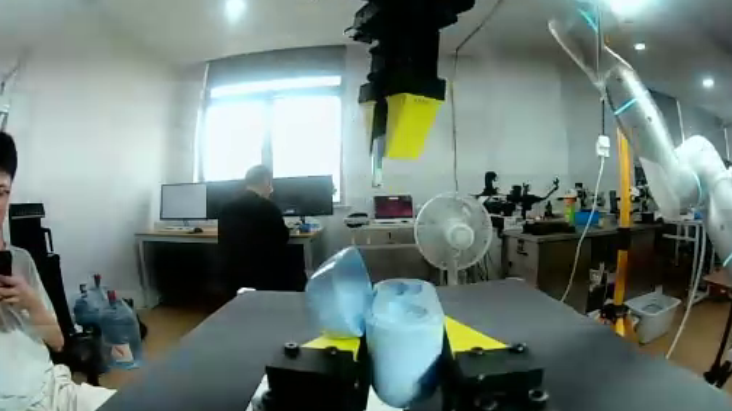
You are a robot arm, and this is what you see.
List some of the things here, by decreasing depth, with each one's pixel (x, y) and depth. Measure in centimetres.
1. computer monitor: [312, 195], 233.5 cm
2. computer monitor: [218, 193], 232.5 cm
3. computer monitor: [185, 201], 225.9 cm
4. white electric fan: [452, 231], 110.7 cm

